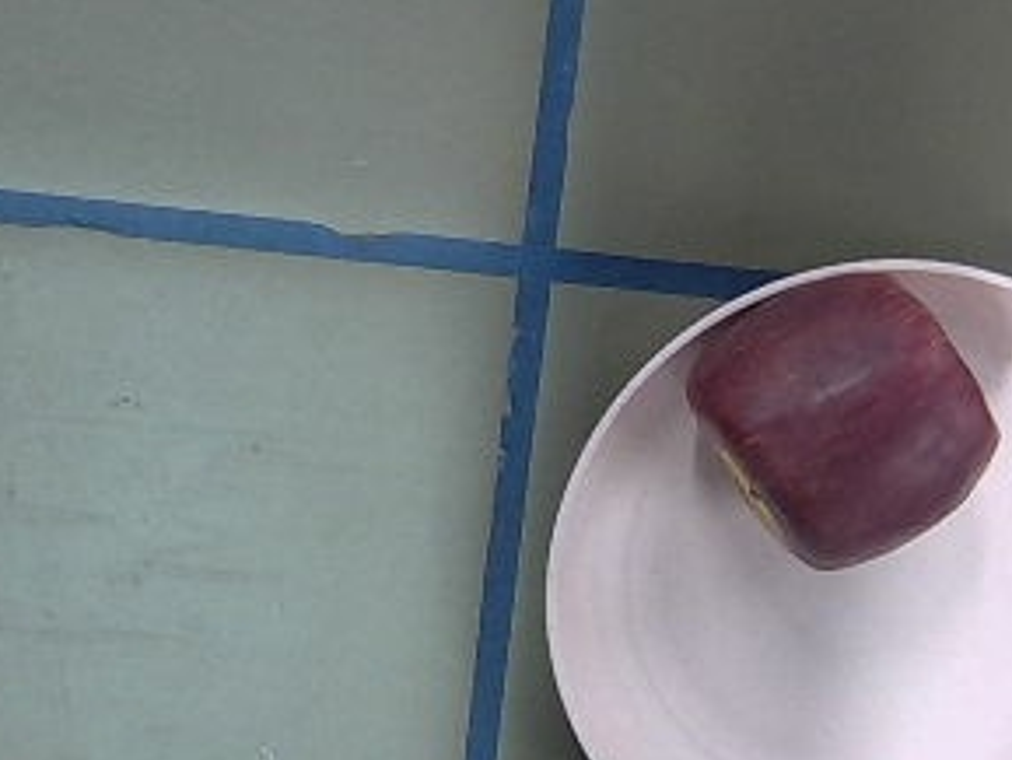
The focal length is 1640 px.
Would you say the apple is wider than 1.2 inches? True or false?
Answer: True.
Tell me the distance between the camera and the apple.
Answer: 16.4 inches.
